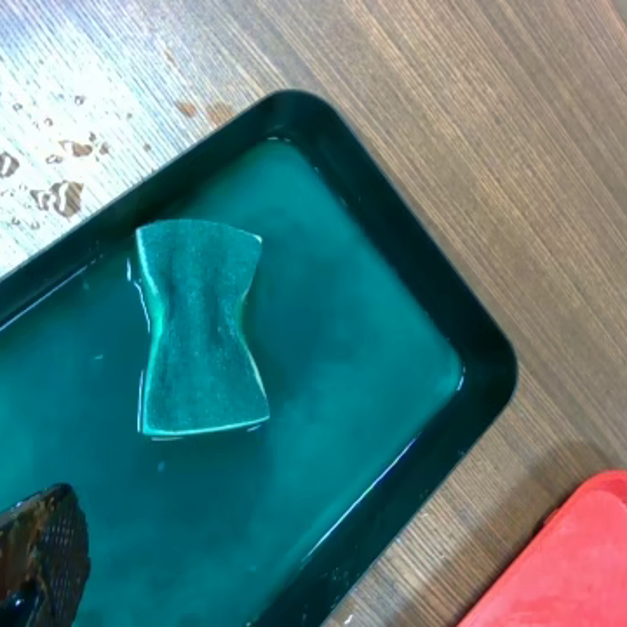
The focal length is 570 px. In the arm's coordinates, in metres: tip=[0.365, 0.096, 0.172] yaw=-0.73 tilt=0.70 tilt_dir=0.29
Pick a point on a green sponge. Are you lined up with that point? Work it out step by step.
Green sponge: pixel (199, 255)
Going straight down, the gripper lands at: (216, 437)
Error right in the picture ≈ -0.011 m
Error up in the picture ≈ 0.076 m
Picture right, in the arm's axes = (cos(yaw), sin(yaw)) = (cos(-0.73), sin(-0.73)) = (0.745, -0.667)
Picture up, in the arm's axes = (-sin(yaw), cos(yaw)) = (0.667, 0.745)
Move = error right × picture right + error up × picture up = -0.011 × (0.745, -0.667) + 0.076 × (0.667, 0.745) = (0.042, 0.064) m
Target = tip + move = (0.365, 0.096) + (0.042, 0.064) = (0.407, 0.160) m
Length of the move = √(0.042² + 0.064²) = 0.077 m
Lined up (within 0.02 m)? 0.077 ≥ 0.02, so no
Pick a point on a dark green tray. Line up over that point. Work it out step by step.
Dark green tray: pixel (291, 115)
Going straight down, the gripper lands at: (216, 437)
Error right in the picture ≈ 0.030 m
Error up in the picture ≈ 0.151 m
Picture right, in the arm's axes = (cos(yaw), sin(yaw)) = (cos(-0.73), sin(-0.73)) = (0.745, -0.667)
Picture up, in the arm's axes = (-sin(yaw), cos(yaw)) = (0.667, 0.745)
Move = error right × picture right + error up × picture up = 0.030 × (0.745, -0.667) + 0.151 × (0.667, 0.745) = (0.123, 0.092) m
Target = tip + move = (0.365, 0.096) + (0.123, 0.092) = (0.488, 0.188) m
Length of the move = √(0.123² + 0.092²) = 0.154 m
Already lined up (within 0.02 m)? 0.154 ≥ 0.02, so no
